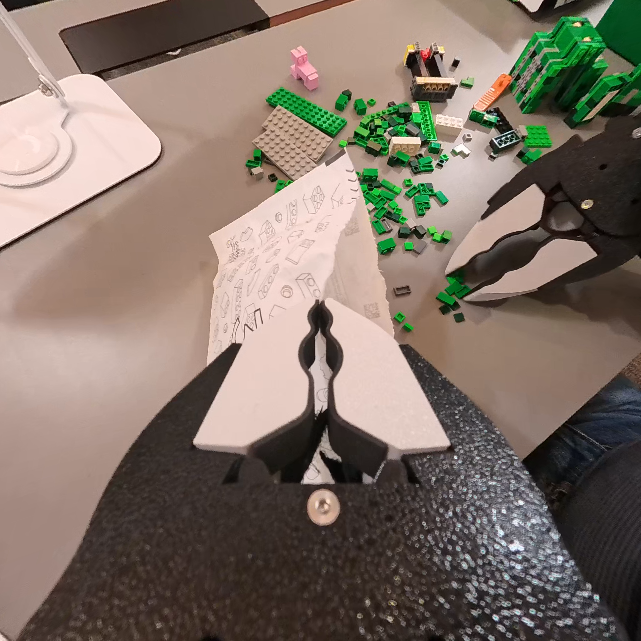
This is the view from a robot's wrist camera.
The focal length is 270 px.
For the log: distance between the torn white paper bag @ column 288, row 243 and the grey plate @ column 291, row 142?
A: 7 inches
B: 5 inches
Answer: A
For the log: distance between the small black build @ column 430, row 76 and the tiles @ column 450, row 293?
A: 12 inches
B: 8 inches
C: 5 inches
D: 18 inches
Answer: A
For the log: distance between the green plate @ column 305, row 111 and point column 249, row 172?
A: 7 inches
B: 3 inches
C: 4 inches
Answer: C
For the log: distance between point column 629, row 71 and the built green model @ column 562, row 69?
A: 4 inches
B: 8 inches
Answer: B
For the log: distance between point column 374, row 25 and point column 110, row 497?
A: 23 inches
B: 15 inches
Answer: A
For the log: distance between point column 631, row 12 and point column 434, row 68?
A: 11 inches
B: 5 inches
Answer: A
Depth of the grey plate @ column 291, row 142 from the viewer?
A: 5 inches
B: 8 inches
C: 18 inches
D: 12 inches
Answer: D
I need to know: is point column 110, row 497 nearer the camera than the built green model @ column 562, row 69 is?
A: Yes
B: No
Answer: A
